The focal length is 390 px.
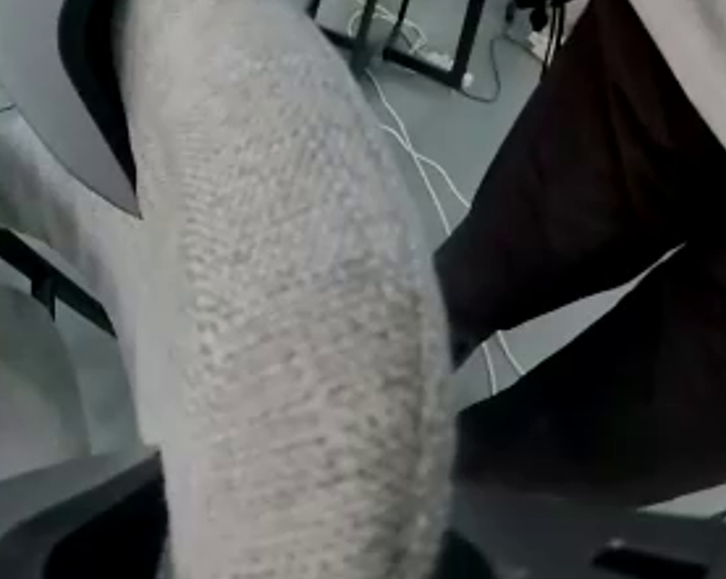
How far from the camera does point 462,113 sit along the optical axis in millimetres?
1432

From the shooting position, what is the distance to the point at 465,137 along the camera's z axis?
54.17 inches

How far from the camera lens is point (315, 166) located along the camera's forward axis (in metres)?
0.121

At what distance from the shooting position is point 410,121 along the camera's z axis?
132.1cm

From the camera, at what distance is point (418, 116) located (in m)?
1.346
